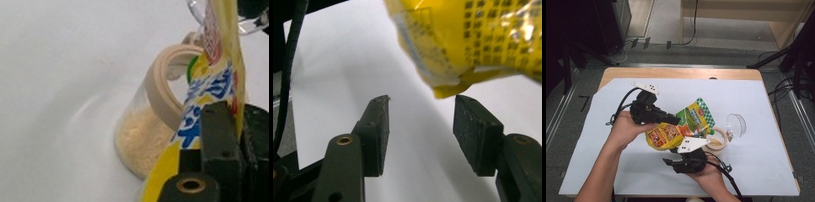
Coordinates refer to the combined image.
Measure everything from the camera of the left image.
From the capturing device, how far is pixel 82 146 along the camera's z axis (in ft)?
0.98

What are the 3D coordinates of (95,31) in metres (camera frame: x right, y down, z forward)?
(-0.038, -0.072, 0.379)

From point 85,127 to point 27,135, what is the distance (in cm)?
4.6

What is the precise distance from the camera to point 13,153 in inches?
10.88

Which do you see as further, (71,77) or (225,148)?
(71,77)

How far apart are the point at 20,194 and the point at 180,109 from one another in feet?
0.43

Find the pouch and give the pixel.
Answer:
(221,31)

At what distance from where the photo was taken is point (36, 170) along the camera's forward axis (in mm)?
274

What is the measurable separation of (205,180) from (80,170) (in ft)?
0.73

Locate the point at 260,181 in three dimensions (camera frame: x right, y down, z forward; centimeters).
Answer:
(2.9, 1.9, 7.6)

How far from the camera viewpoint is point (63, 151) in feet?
0.95

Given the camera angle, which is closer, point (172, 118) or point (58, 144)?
point (172, 118)

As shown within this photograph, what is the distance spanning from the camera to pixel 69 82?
0.33 meters

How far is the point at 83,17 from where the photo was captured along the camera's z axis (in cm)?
38.4

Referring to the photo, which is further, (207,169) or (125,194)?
(125,194)

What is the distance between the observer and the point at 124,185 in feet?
0.95

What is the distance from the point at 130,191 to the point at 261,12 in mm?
178

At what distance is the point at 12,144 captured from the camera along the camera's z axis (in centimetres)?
28.0
